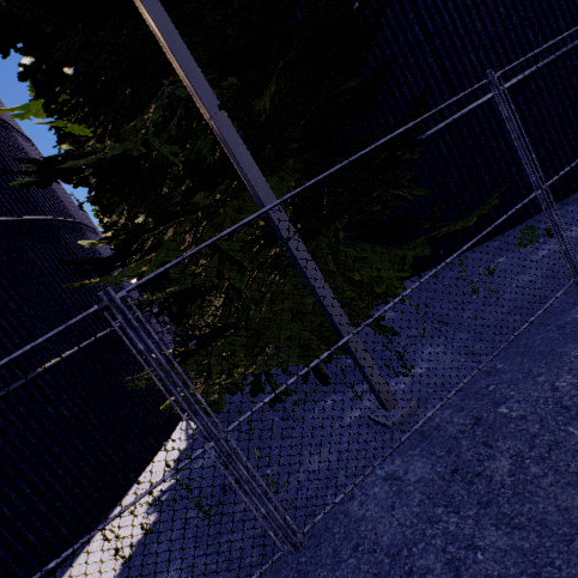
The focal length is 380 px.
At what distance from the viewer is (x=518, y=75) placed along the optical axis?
8.46 metres

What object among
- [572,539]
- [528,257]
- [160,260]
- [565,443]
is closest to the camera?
[572,539]

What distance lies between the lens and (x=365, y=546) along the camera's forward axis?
3.41 metres

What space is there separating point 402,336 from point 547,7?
7.90 meters

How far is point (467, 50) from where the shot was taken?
845 centimetres

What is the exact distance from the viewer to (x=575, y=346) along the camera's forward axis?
4150 millimetres

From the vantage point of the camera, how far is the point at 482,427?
3923 mm

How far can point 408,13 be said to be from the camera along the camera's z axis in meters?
8.43

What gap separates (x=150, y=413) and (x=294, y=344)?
545 centimetres

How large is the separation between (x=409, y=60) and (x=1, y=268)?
31.6ft

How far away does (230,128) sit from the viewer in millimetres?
4422

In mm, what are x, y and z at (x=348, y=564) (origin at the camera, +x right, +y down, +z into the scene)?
(555, 2516, 3320)

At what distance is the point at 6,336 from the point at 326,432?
621 centimetres

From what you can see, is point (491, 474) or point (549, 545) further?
point (491, 474)

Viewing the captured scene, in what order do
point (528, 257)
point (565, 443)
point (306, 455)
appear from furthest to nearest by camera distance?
point (528, 257)
point (306, 455)
point (565, 443)

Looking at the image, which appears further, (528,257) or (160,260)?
(528,257)

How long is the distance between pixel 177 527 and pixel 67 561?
264 centimetres

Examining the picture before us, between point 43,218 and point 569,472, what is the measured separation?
11225 millimetres

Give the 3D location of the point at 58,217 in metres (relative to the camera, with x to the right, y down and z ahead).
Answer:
(-5.99, -1.83, 10.58)

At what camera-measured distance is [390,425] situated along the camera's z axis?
4691mm

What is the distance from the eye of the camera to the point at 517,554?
8.95 ft

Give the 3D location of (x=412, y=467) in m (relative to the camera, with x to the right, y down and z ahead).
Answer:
(1.33, 1.92, 3.91)

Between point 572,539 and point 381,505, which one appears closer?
point 572,539
